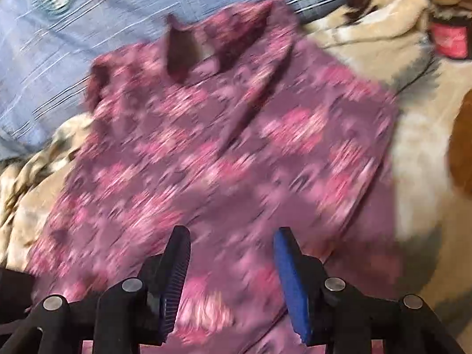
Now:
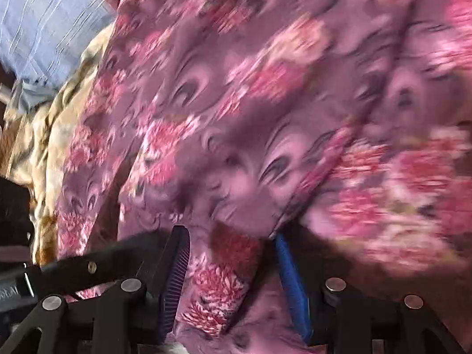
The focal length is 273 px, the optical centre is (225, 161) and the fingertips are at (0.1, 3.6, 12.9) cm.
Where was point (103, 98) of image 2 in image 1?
[67, 216]
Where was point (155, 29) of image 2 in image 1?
[120, 159]
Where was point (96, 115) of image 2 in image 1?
[61, 231]
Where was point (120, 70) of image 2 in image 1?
[85, 193]
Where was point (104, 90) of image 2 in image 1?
[69, 210]
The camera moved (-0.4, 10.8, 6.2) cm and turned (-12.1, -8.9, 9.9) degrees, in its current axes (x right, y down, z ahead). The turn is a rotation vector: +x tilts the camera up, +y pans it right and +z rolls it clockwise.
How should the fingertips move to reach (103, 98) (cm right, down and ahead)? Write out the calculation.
In image 1: (67, 216)
Lens distortion: too large to triangulate
Depth ≈ 28.6 cm
Right of the camera ≈ -14.1 cm
Down from the camera ≈ -7.3 cm
Offset = (right, down, depth) - fingertips = (-14.1, -7.3, 28.6) - (0.1, 3.6, 12.9) = (-14.2, -10.9, 15.7) cm
Would the fingertips close on that exact spot? no
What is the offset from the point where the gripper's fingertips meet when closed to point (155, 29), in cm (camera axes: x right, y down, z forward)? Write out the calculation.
In image 1: (120, 159)
Lens distortion: too large to triangulate
Depth ≈ 29.4 cm
Right of the camera ≈ -8.4 cm
Down from the camera ≈ -16.0 cm
Offset = (right, down, depth) - fingertips = (-8.4, -16.0, 29.4) - (0.1, 3.6, 12.9) = (-8.5, -19.6, 16.5) cm
Would the fingertips close on that exact spot? no
